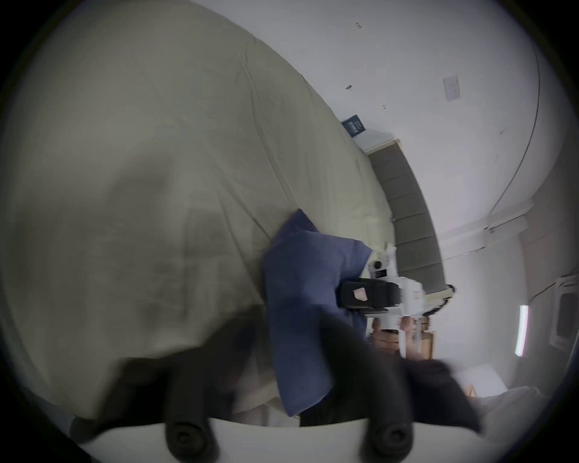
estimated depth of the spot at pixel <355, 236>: 15.7 inches.
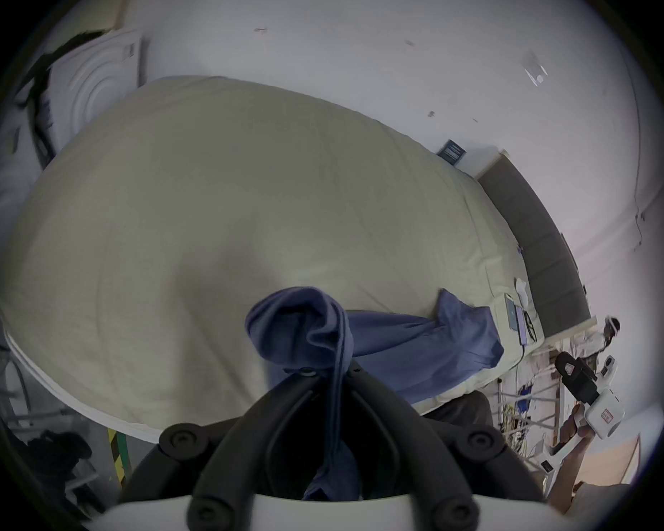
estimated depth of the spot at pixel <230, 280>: 10.1 inches.
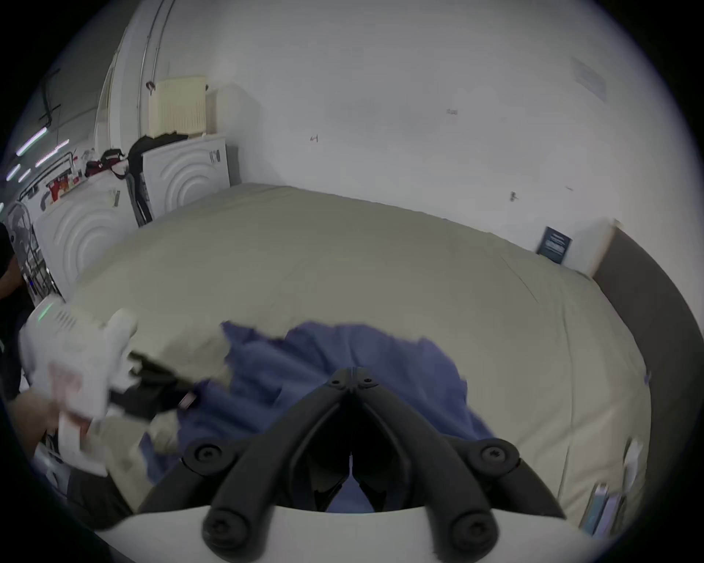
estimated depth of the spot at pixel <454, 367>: 9.6 inches.
